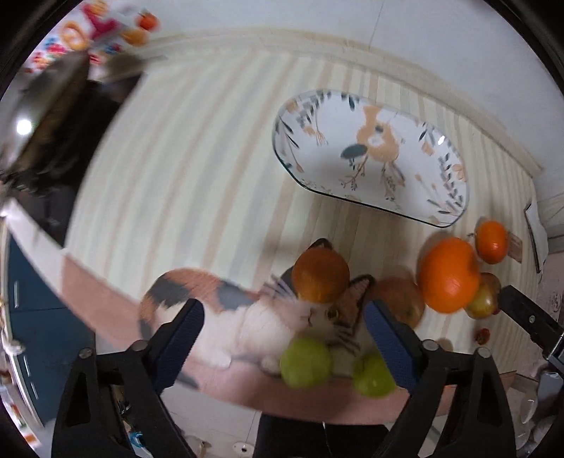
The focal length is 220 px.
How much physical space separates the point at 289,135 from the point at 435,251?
22.7 centimetres

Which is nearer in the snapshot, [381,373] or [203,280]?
[381,373]

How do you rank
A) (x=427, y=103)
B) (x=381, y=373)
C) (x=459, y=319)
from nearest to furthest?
1. (x=381, y=373)
2. (x=459, y=319)
3. (x=427, y=103)

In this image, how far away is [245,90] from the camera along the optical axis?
290 mm

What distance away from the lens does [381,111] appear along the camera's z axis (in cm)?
25.6

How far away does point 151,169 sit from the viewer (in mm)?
274

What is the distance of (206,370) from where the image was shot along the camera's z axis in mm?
229

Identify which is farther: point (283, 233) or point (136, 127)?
point (136, 127)

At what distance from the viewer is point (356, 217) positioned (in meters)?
0.252

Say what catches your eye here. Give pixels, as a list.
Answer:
- wok [42,106]

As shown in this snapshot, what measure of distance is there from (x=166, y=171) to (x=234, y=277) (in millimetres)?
186

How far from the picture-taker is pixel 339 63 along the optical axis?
0.271 meters

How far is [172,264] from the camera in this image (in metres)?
0.252

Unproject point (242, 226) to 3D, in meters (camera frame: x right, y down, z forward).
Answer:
(-0.049, -0.016, 0.256)

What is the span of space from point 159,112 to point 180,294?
12.28 inches

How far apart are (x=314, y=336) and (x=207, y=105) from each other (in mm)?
373

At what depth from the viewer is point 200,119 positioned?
11.17 inches

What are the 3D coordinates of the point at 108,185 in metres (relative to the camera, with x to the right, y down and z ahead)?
(-0.303, -0.093, 0.275)
